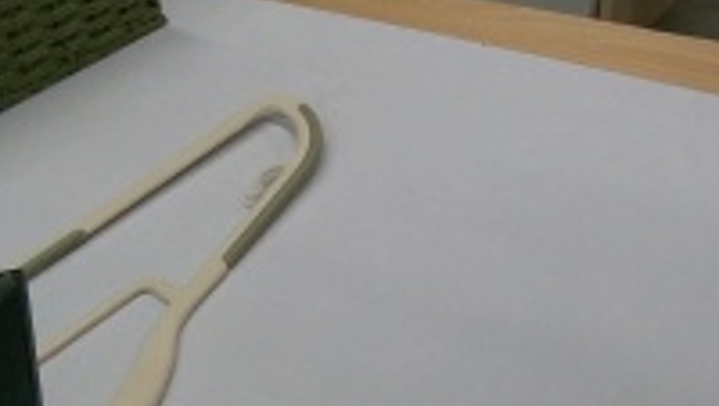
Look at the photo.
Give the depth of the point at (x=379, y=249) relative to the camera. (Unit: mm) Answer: ~333 mm.
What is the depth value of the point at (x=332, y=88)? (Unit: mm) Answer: ~453 mm.
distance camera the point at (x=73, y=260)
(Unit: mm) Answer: ~352 mm.
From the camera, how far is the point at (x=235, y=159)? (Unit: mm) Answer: ~402 mm.
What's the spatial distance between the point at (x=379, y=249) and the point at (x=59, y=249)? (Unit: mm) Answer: ~148 mm.
